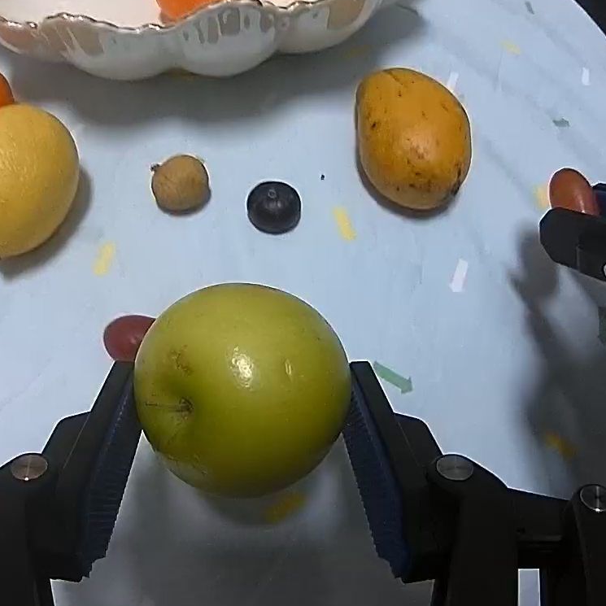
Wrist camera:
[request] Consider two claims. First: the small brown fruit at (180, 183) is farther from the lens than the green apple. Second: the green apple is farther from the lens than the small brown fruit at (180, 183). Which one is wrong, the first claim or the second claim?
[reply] The second claim.
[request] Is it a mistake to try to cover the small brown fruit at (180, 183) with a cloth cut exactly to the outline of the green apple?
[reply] No.
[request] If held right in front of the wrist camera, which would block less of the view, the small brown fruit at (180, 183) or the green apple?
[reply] The small brown fruit.
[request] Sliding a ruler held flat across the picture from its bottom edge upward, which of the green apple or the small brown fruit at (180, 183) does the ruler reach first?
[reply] The green apple.
